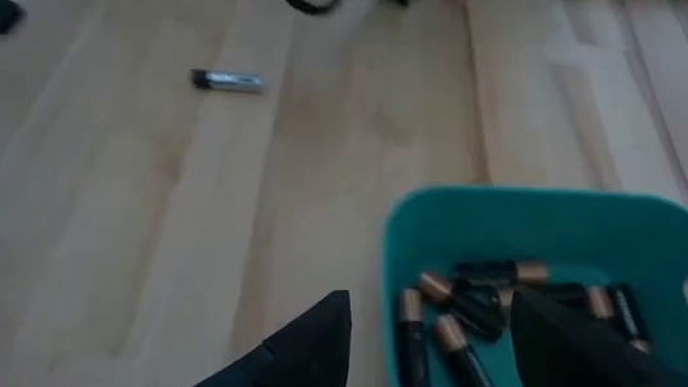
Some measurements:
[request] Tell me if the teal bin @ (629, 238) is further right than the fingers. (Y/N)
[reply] Y
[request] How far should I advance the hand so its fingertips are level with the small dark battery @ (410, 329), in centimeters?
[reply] Close to 7.3 cm.
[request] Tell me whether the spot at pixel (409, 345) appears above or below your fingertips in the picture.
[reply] In the picture, the spot at pixel (409, 345) is below the fingertips.
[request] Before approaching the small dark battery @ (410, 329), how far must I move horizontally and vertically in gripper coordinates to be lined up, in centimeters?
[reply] It's 0.2 cm to the right and 5.5 cm down.
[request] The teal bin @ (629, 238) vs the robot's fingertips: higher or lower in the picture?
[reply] In the picture, the teal bin @ (629, 238) appears higher than the robot's fingertips.
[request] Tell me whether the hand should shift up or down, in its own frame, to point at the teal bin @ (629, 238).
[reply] To aim directly at the teal bin @ (629, 238), the end effector must shift, in its own frame, down.
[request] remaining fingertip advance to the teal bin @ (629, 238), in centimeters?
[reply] Estimated 10.3 cm.
